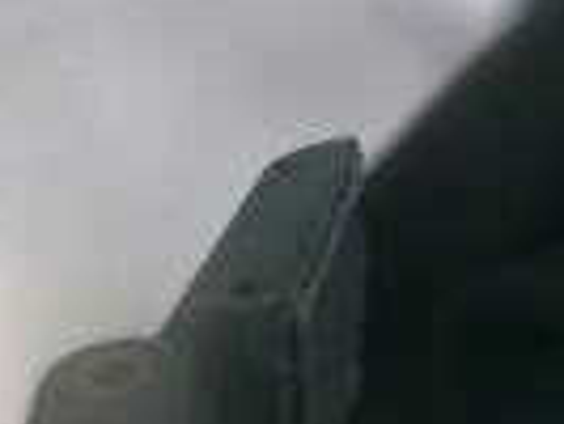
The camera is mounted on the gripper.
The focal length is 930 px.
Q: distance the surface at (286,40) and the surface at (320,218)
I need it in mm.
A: 167 millimeters
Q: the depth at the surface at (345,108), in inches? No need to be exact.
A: 9 inches
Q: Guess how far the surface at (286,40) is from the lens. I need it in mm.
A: 246 millimeters
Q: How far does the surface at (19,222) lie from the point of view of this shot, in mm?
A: 225 millimeters
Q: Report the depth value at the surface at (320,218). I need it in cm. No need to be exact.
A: 9 centimeters
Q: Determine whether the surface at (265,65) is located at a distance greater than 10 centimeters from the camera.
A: yes
